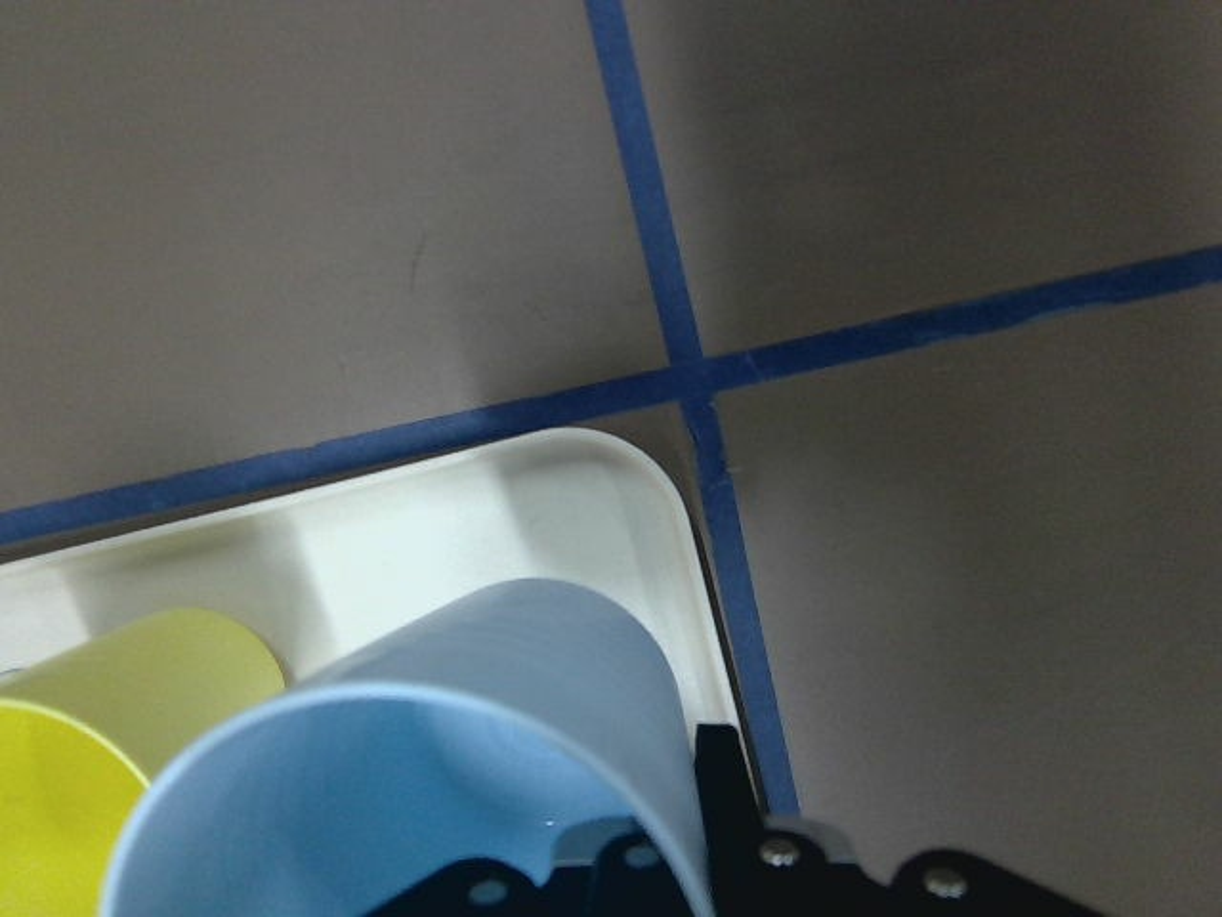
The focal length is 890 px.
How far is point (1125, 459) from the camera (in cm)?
25.7
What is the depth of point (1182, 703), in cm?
27.1
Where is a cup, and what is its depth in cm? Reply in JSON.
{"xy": [333, 763], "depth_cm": 16.2}
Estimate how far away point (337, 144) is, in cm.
25.1
